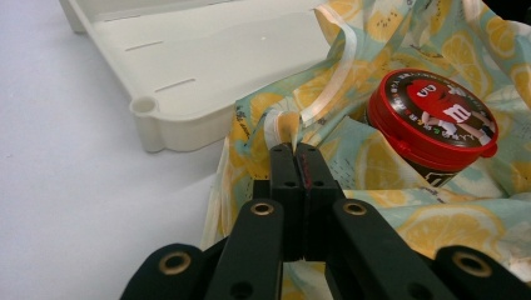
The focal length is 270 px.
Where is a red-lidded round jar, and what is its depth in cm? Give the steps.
Location: (433, 121)
Edges: (384, 77), (475, 160)
Span in pixels = √((475 - 384)² + (160 - 77)²) = 123 px
Physical span ≈ 6.3 cm
Distance = focal length × physical span / span in pixels = 270 × 6.3 / 123 = 13.8 cm
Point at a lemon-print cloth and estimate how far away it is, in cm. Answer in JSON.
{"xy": [447, 38], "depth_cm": 20.6}
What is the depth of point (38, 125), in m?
0.18
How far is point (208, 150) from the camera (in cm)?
19.4
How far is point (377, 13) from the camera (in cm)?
17.5
